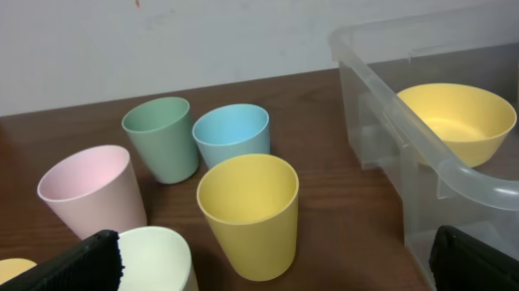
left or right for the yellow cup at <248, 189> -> Left
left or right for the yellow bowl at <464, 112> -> Right
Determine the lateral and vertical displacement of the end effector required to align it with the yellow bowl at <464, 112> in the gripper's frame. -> Right 22.0 centimeters and down 7.1 centimeters
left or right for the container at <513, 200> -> Right
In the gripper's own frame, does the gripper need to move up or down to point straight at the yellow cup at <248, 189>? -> Down
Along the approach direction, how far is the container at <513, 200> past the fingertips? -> About 4.3 centimeters
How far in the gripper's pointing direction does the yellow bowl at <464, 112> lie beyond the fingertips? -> About 26.7 centimeters
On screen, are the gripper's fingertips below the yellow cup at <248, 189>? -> Yes
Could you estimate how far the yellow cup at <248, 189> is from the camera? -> About 28.5 centimeters
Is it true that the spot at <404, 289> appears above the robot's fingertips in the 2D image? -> No
